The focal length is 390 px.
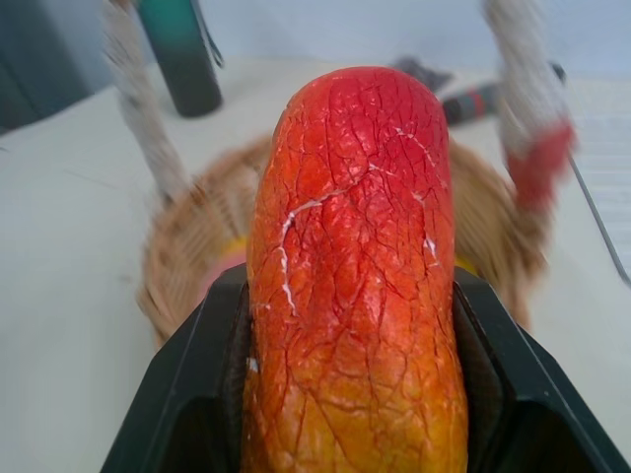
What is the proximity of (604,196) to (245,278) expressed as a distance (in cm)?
34.2

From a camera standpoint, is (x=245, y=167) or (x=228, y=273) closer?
(x=228, y=273)

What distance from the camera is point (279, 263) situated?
0.069 meters

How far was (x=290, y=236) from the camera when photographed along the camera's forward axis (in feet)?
0.232

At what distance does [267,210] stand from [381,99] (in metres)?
0.036

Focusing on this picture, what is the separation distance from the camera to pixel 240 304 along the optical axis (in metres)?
0.071

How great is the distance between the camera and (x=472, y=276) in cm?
7.8

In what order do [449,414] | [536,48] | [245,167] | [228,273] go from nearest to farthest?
[449,414] → [228,273] → [536,48] → [245,167]

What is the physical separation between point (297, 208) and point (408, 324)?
2.8cm

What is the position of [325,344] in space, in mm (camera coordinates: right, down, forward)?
(2, 17, 61)

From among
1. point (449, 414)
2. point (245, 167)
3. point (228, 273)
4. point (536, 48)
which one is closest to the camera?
point (449, 414)

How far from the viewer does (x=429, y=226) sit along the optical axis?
0.071m

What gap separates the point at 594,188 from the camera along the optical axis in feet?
1.035

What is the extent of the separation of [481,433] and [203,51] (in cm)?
53.1

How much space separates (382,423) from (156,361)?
0.118 ft

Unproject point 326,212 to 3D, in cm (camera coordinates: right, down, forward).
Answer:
(0.3, -0.4, 7.0)

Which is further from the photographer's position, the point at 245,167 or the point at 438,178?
the point at 245,167

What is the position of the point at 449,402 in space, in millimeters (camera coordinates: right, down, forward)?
(21, 26, 60)

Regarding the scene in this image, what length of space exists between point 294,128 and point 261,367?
49mm

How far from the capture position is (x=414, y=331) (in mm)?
61

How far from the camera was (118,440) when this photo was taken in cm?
5.4

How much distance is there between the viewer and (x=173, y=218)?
0.705 ft
